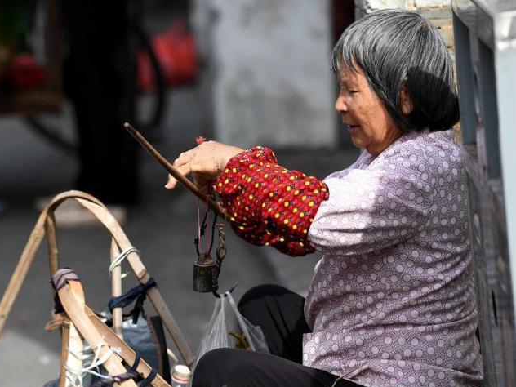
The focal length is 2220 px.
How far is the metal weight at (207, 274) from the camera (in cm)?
503.5
